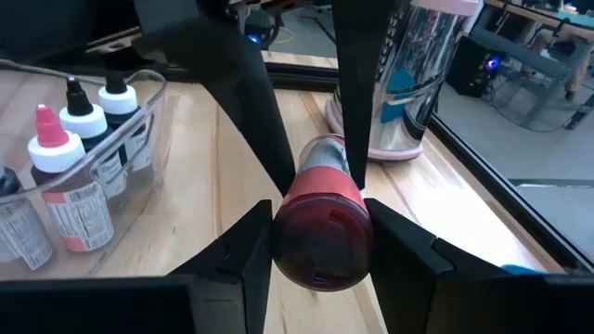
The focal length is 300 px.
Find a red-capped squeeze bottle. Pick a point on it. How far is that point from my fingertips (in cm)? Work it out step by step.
Where the fingertips would meet: at (324, 216), depth ≈ 10.9 cm
Red-capped squeeze bottle: at (322, 228), depth ≈ 9.0 cm
Ahead = object depth − fingertip depth = 9.0 − 10.9 = -1.9 cm
Right of the fingertips ≈ -0.2 cm
Down from the fingertips ≈ 0.1 cm
Total distance = √(ahead² + right² + down²) = √((-1.9)² + (-0.2)² + 0.1²) = 1.9 cm
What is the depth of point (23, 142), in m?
0.319
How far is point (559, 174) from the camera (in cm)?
219.2
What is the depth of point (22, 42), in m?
0.093
